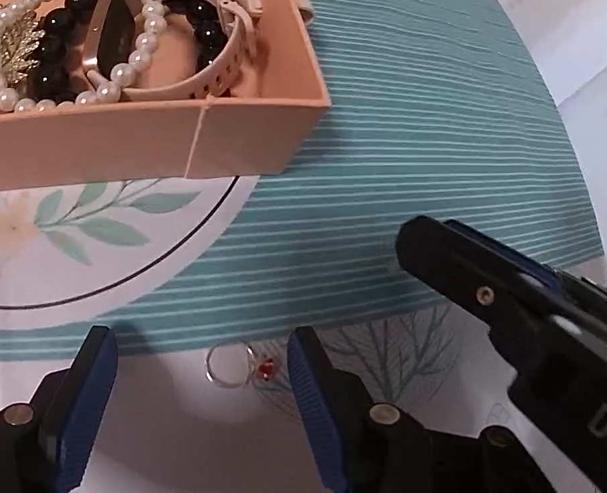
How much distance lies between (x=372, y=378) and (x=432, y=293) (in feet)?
0.148

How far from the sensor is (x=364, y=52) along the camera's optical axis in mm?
192

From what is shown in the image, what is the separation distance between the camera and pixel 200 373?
127 millimetres

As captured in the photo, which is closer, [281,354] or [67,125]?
[67,125]

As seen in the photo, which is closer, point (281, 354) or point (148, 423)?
point (148, 423)

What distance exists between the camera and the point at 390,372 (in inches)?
6.00

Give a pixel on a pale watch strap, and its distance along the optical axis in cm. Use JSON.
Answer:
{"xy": [214, 69], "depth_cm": 11.8}

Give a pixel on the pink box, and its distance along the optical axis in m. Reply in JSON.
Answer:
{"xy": [55, 151], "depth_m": 0.100}

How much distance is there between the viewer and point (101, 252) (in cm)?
12.4

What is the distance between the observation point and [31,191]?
11.9 centimetres

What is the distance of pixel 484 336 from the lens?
17.6 centimetres

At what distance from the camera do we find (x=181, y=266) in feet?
0.436

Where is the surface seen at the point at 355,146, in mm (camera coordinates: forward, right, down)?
(173, 23, -42)

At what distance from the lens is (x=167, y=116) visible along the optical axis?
9.9 centimetres

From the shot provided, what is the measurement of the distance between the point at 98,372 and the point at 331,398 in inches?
2.27

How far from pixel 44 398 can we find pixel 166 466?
0.189 ft

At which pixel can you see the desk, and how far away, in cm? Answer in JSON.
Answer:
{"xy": [382, 151], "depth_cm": 17.8}

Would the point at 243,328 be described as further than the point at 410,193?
No

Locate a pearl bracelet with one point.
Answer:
(107, 37)

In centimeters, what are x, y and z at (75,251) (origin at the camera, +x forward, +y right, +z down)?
(12.1, -7.4, 0.2)

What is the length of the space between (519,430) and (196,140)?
20.0cm

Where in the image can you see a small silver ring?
[238,372]
